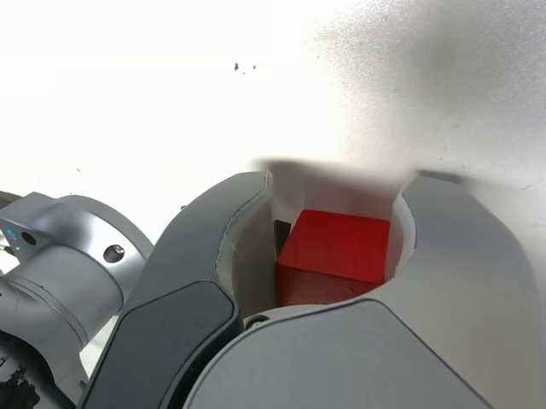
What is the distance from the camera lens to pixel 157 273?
80mm

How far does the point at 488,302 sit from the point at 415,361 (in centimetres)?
2.1

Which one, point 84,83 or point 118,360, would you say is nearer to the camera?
point 118,360

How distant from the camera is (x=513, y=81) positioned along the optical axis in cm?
10.3

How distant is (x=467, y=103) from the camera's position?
4.37 inches

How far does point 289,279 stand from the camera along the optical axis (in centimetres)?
12.6

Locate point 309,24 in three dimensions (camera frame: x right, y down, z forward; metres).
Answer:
(0.014, -0.063, 0.115)

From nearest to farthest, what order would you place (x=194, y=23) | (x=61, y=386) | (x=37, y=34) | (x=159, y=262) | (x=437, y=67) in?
(x=159, y=262) → (x=437, y=67) → (x=194, y=23) → (x=37, y=34) → (x=61, y=386)

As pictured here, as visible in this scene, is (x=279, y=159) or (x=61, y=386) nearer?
(x=279, y=159)

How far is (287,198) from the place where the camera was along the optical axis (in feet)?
0.522

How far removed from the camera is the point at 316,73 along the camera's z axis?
0.404ft

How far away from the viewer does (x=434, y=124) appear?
0.387 feet

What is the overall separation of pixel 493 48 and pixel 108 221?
20.8 cm

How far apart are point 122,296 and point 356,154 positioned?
0.180 metres

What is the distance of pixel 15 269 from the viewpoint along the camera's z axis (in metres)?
0.194

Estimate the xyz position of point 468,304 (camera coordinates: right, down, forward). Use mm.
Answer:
(37, 18, 61)

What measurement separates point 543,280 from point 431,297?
109 mm

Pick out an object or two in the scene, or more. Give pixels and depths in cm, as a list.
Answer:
- red cube [337,250]: 12.9 cm
